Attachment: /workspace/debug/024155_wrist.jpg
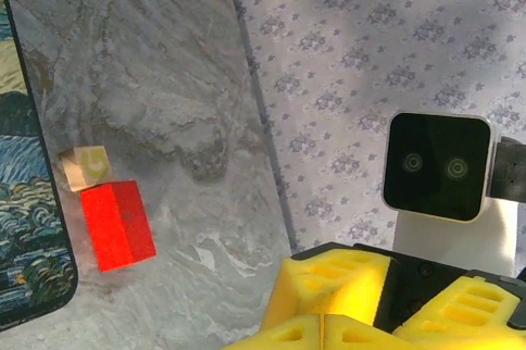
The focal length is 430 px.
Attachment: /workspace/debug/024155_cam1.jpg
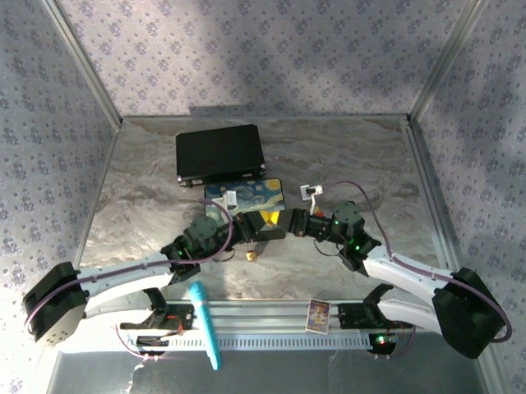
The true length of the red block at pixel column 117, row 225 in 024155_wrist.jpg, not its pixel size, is 6 cm.
